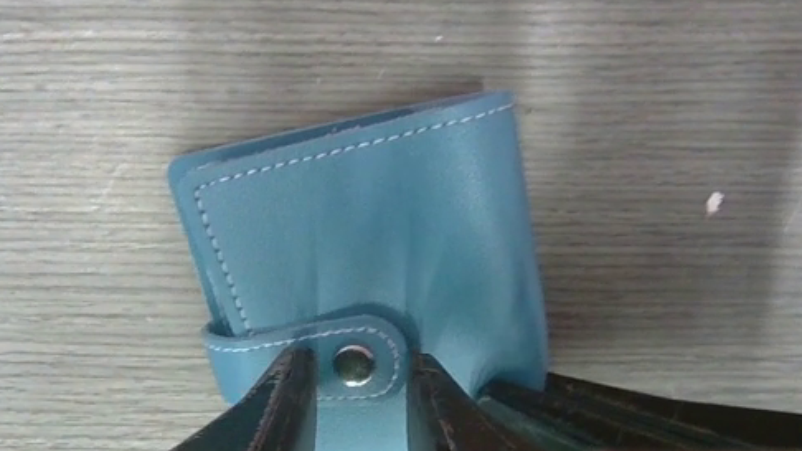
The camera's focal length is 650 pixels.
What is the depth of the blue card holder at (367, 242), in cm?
14.7
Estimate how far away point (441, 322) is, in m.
0.144
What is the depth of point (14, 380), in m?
0.174
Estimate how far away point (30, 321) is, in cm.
16.8
